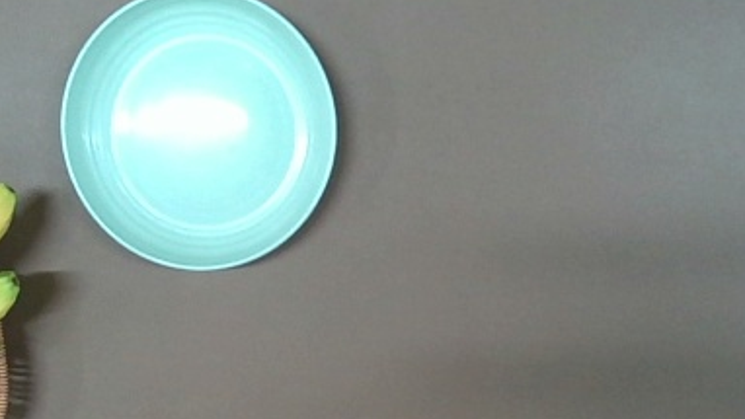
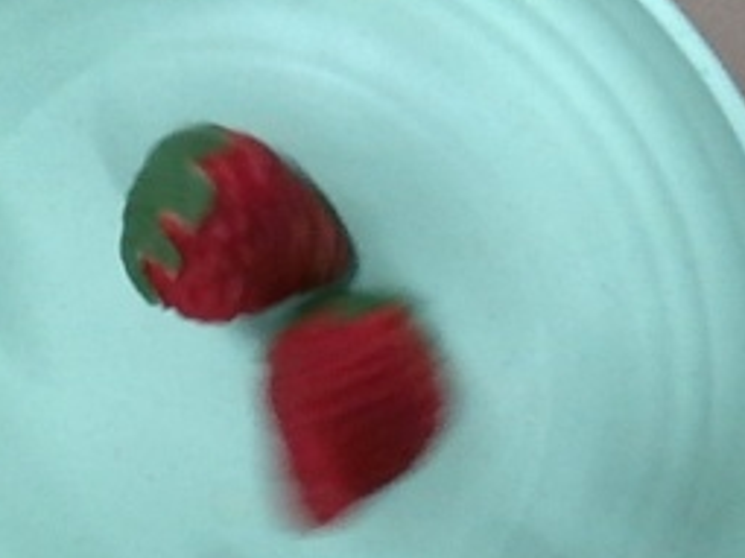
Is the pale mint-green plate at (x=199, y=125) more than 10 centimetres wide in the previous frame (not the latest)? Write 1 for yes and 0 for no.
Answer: 1
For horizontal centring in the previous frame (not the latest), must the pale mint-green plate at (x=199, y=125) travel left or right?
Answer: Right
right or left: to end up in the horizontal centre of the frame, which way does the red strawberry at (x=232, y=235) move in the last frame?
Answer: Right
